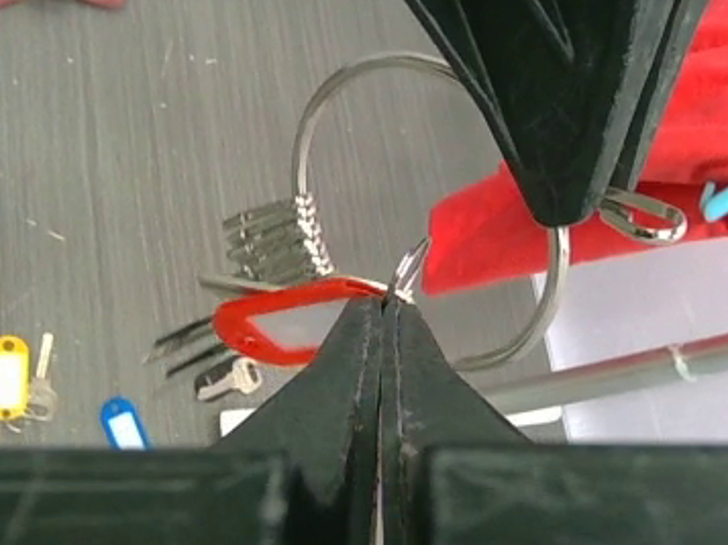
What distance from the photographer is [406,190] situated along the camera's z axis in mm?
750

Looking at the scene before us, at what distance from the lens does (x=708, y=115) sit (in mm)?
396

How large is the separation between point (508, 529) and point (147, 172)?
0.568 m

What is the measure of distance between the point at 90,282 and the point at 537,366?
461mm

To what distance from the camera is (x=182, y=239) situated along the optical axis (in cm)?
57.7

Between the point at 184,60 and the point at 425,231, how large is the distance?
0.883ft

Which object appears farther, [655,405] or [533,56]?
[655,405]

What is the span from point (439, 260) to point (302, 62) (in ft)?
0.875

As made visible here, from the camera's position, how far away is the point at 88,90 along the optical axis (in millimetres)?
558

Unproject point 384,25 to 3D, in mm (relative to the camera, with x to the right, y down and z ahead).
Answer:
(21, -251, 799)

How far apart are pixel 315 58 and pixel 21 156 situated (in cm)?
29.5

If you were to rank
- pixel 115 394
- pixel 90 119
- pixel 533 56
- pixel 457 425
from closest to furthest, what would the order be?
pixel 457 425
pixel 533 56
pixel 115 394
pixel 90 119

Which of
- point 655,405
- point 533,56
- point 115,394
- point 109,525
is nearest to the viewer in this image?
point 109,525

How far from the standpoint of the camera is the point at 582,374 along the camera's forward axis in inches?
20.99

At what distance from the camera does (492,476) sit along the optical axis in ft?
0.113

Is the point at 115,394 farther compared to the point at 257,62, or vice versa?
the point at 257,62

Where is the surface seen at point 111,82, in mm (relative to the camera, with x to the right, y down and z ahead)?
(-181, -136, 571)

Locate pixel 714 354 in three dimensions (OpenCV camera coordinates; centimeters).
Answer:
(20.5, 4.8, 46.4)

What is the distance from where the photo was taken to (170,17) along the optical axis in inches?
24.50

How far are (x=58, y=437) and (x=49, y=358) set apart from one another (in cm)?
4.7

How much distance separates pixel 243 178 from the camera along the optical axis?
24.71 inches

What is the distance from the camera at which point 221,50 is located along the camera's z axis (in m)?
0.648
